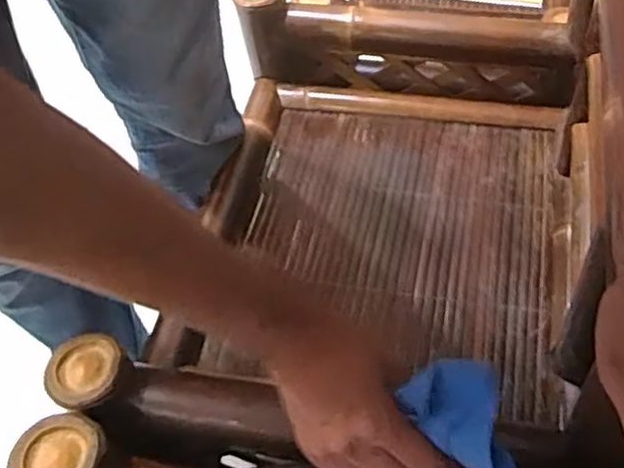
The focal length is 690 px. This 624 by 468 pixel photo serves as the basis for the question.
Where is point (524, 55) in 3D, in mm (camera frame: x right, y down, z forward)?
(272, -227, 843)

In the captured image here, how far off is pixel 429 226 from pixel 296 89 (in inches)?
11.72

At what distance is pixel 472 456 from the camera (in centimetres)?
42.7

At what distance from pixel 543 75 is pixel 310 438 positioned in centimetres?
65.0

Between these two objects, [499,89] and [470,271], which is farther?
[499,89]

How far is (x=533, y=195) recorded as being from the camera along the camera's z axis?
84.0 centimetres

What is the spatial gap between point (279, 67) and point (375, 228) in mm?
301

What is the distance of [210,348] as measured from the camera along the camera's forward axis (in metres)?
0.77

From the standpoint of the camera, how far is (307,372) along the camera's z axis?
44.2 cm

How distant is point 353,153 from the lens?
36.37 inches

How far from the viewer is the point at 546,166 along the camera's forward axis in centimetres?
86.3

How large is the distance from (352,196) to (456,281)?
0.588 ft

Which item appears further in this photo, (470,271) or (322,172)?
(322,172)

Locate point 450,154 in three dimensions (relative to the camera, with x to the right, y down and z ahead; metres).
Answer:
(0.186, -0.106, 0.897)

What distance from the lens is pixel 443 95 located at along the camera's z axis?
96.5 centimetres

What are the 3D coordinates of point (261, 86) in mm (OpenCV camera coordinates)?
(-69, -213, 985)

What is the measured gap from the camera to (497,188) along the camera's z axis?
854 mm

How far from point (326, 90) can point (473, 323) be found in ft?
1.41

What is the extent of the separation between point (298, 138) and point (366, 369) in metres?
0.55

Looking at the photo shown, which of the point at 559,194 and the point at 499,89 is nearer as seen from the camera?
the point at 559,194

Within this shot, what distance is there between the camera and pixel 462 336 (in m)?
0.75
